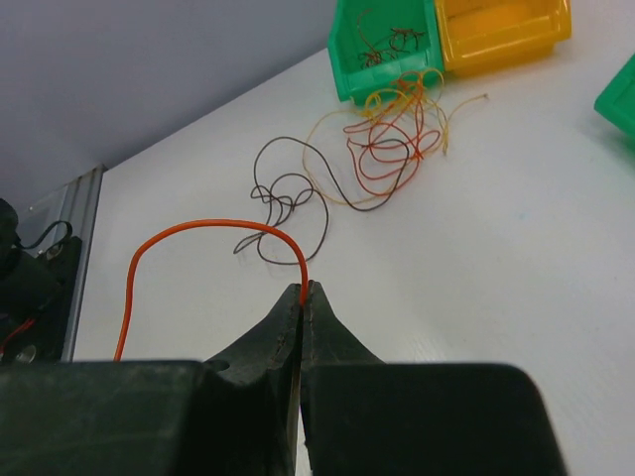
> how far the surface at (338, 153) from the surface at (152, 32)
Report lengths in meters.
0.369 m.
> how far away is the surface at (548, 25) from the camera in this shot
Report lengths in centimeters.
38.0 cm.
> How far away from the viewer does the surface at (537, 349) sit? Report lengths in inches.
9.2 in.
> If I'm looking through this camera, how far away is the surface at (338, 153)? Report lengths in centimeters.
43.6 cm.
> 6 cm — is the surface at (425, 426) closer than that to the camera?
Yes.
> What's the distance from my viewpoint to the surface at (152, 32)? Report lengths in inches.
22.6 in.
